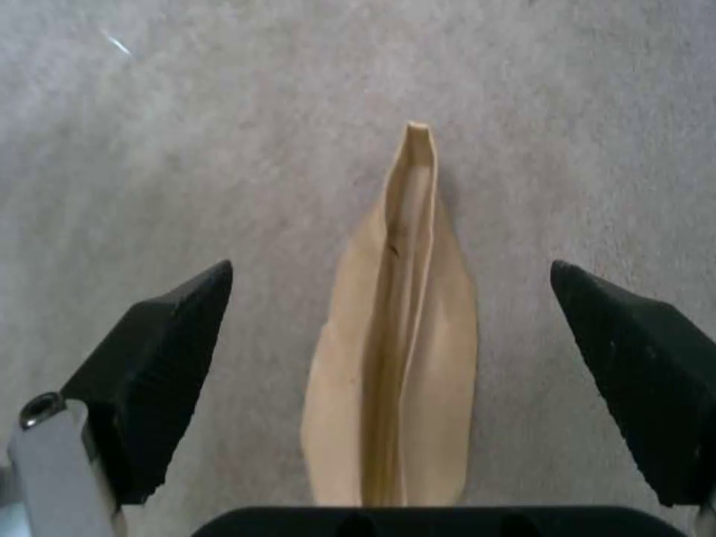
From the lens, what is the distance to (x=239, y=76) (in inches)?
10.43

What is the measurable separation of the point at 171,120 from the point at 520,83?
251mm

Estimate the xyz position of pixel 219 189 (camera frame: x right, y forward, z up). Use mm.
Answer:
(-95, 249, 41)

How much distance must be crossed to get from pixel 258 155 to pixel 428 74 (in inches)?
4.98

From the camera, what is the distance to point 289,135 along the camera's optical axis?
257 mm

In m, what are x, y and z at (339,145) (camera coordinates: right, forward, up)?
(-0.013, 0.252, 0.064)

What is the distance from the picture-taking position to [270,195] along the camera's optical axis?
25.0 centimetres

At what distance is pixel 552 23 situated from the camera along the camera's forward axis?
0.25 metres

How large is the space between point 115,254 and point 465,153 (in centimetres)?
24.4

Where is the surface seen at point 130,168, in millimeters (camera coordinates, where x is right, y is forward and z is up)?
(-163, 259, 54)

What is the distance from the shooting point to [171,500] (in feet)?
0.68

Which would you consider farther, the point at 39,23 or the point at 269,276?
the point at 39,23

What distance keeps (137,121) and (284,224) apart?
0.421 ft

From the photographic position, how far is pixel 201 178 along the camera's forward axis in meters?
0.25

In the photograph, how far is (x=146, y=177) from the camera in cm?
25.4

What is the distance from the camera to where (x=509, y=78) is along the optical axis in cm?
25.6

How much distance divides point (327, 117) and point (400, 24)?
7.3cm

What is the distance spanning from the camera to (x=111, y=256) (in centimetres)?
24.4

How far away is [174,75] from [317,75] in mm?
109

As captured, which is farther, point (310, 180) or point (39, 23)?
point (39, 23)
